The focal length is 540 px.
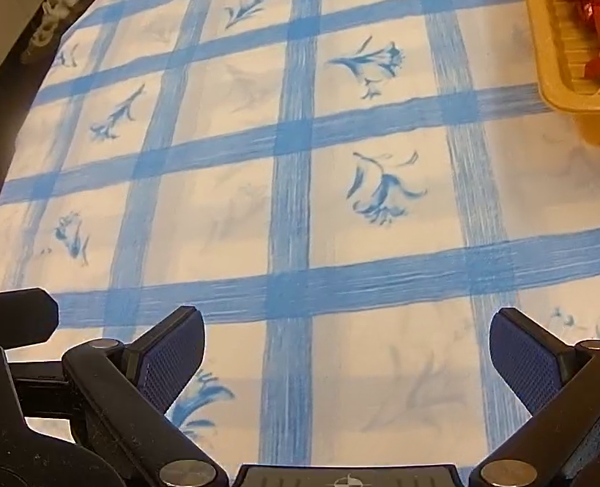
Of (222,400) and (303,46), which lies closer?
(222,400)

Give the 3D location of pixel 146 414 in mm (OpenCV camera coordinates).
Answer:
(-22, 25, 74)

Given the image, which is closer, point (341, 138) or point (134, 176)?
point (341, 138)

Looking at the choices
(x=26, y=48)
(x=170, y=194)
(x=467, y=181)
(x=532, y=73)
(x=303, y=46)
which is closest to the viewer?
(x=467, y=181)

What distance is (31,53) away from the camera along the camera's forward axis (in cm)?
206.8

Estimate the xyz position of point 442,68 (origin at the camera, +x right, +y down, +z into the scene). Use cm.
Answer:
(10.0, -12.2, 36.2)

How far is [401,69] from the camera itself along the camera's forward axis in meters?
0.374

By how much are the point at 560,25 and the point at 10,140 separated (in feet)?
6.575

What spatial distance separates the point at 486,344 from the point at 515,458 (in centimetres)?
21.2

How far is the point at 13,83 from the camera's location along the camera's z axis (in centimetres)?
207.4

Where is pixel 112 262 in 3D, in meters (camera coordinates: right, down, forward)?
(-0.130, 0.015, 0.365)

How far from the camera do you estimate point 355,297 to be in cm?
29.8

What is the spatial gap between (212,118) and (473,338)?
0.254m

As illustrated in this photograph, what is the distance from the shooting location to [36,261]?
0.390 m

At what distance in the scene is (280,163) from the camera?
36.3 cm

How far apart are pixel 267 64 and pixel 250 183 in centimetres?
11.8

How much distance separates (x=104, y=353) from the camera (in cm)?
9.5

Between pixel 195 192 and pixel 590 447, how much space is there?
1.090ft

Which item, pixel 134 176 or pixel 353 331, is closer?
pixel 353 331

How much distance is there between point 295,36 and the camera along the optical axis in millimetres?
428

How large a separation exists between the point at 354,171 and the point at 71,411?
27.3 centimetres

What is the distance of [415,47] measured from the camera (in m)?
0.380

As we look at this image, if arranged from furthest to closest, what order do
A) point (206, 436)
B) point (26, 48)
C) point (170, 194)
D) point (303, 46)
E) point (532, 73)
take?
point (26, 48), point (303, 46), point (170, 194), point (532, 73), point (206, 436)
